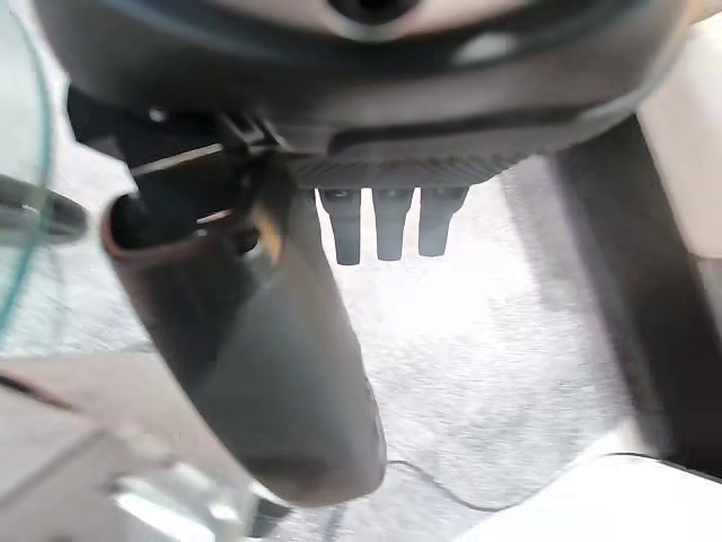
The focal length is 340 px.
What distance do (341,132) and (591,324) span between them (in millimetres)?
757

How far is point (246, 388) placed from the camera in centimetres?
7.1

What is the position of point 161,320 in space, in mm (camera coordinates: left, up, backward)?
(36, -7, -61)

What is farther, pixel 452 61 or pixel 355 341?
pixel 355 341

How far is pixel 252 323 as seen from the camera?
0.064m

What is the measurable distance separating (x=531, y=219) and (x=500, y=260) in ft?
0.362

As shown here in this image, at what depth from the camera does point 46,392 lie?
0.165m

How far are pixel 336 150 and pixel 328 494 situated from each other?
0.305 ft

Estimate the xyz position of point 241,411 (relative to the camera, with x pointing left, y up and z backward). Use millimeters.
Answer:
(27, -29, -75)

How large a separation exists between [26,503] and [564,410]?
2.364 feet

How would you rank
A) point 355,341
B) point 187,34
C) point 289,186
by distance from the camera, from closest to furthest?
point 187,34
point 289,186
point 355,341

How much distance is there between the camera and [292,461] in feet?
0.285

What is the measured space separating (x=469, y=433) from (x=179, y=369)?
61.7 cm

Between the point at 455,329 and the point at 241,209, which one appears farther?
the point at 455,329

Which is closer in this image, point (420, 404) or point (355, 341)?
point (355, 341)

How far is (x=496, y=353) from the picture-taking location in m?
0.614

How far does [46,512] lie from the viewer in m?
0.138

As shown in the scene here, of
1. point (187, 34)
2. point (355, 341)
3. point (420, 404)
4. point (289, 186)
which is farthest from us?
point (420, 404)

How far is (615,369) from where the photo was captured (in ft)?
2.148

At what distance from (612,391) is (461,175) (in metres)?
0.768

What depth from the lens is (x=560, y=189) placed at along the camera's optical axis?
68.5 cm

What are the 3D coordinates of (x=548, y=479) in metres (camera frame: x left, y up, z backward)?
(-0.328, -0.352, -0.603)

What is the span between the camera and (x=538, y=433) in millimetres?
611
